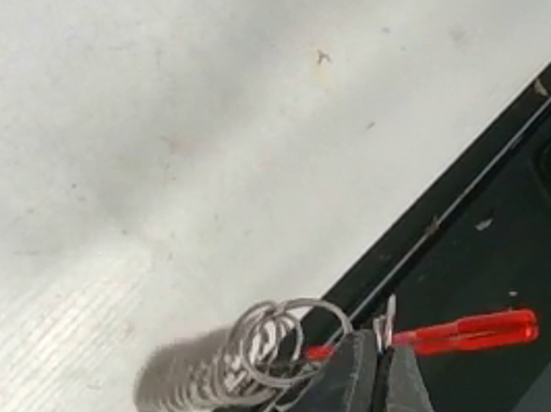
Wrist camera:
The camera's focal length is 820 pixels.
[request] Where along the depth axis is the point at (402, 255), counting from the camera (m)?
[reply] 0.512
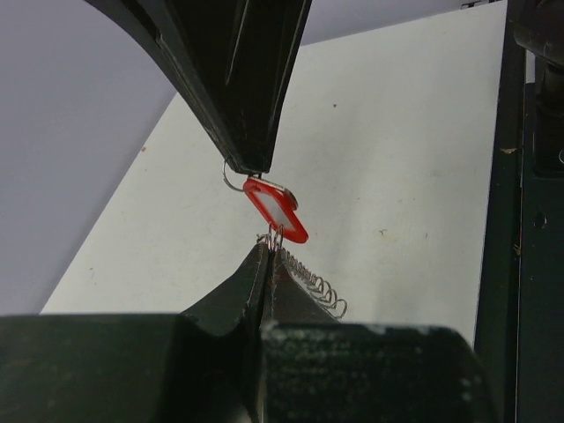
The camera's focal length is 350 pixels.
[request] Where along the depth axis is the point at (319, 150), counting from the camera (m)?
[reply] 0.532
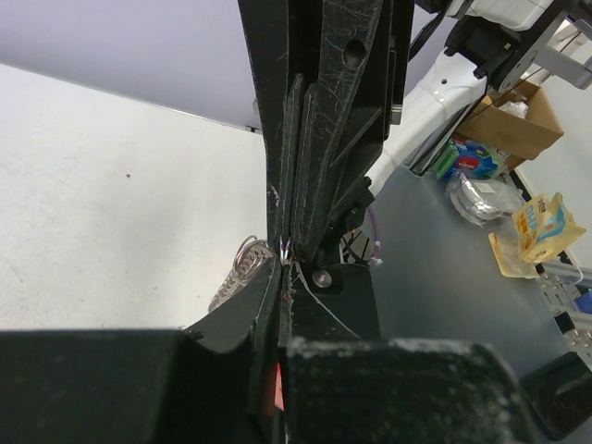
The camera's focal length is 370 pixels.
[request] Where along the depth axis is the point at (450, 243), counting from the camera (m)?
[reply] 0.701
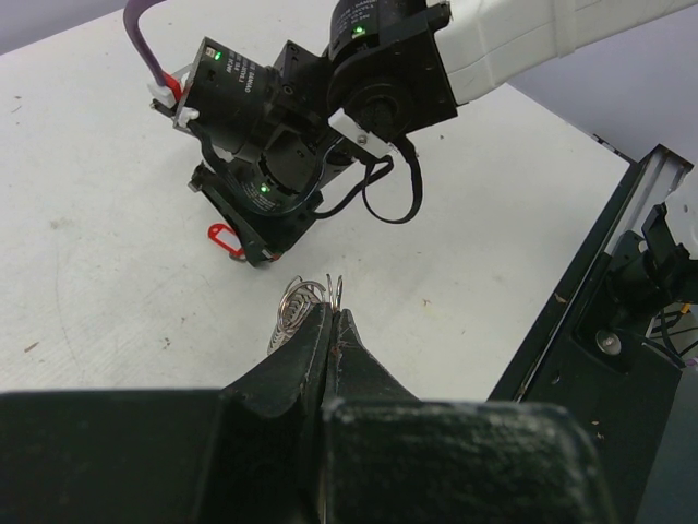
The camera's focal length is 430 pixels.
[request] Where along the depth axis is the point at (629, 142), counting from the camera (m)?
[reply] 0.684
